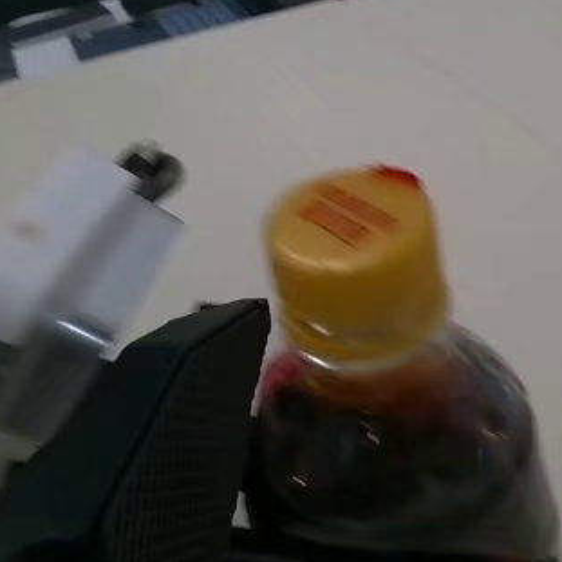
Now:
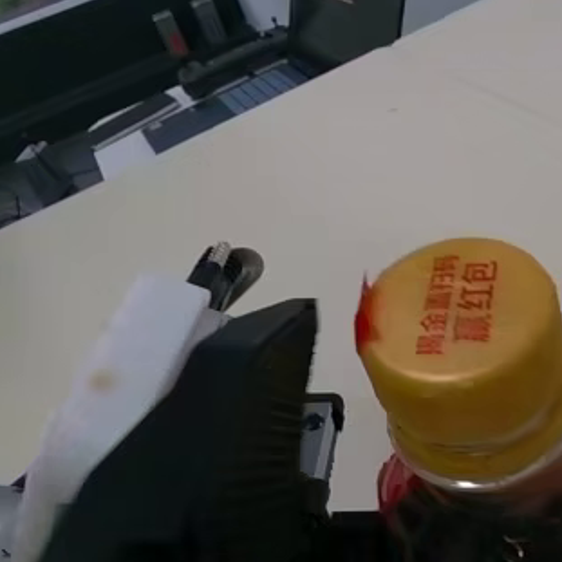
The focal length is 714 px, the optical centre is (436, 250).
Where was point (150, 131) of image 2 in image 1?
[79, 39]
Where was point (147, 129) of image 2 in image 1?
[75, 37]
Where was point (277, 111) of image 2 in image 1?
[217, 42]
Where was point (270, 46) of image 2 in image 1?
out of view
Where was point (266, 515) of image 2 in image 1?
on the gripper
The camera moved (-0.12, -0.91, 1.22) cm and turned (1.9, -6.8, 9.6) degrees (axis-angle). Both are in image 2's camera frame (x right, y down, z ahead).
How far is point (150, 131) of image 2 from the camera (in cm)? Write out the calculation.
In image 1: (79, 39)
Lens distortion: small
With the camera's turn undone = (79, 39) rotated by (-1.9, 6.8, -9.6) degrees = (155, 126)
Shift in x = 155 - 150 = 5 px, too small to triangulate
Depth: about 98.0 cm
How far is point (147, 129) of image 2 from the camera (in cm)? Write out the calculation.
In image 1: (75, 37)
Lens distortion: small
With the camera's turn undone = (75, 37) rotated by (-1.9, 6.8, -9.6) degrees = (152, 125)
Shift in x = 152 - 147 = 5 px, too small to triangulate
Depth: about 99.0 cm
